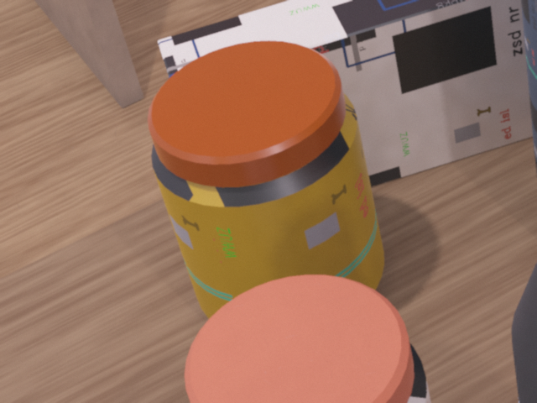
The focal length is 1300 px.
Operator: Next: depth of the jar seen at (x=263, y=171) minus depth of point (x=318, y=384). A rough figure will do.
Robot: 4 inches.
Operator: How much distance separates the camera from point (x=293, y=386)? A rough figure will do.
Robot: 14 inches.
Operator: Can you estimate how far point (x=157, y=222) is from the jar seen at (x=263, y=171)? A rough figure will do.
Robot: 6 inches.
Operator: how far away is point (x=336, y=93) from point (x=318, y=384)
A rough figure will do.
Robot: 6 inches.
Operator: How much distance separates the camera from point (x=336, y=93)? A rough figure will do.
Robot: 19 inches.
Operator: Estimate how far point (x=381, y=122) lies from point (x=293, y=386) in the physical scene. A rough figure will do.
Robot: 9 inches.
